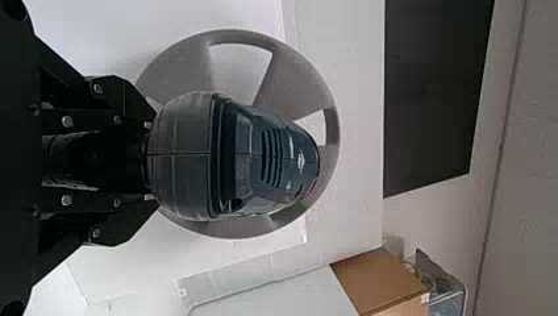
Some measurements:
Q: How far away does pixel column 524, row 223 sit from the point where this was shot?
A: 1609 millimeters
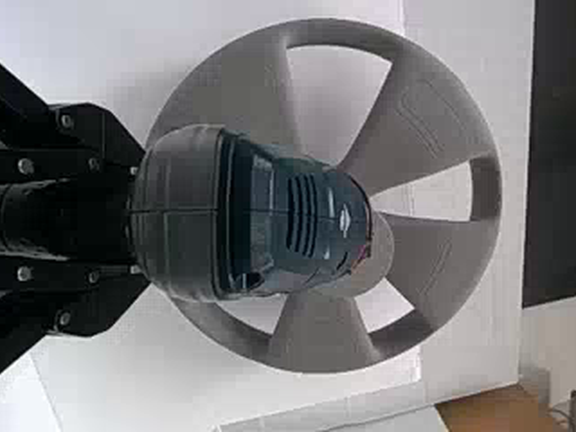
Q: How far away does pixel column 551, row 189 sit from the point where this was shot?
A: 1089 millimeters
